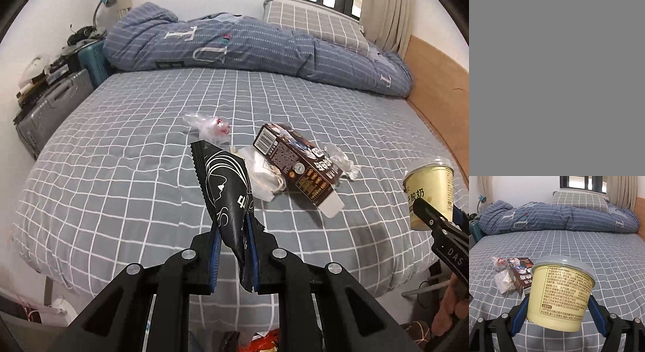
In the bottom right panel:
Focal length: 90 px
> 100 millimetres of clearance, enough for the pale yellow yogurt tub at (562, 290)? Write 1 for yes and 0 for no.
1
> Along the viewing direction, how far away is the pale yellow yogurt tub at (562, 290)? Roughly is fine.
Approximately 76 millimetres.
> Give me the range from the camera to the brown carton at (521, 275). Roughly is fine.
That's 264 millimetres.
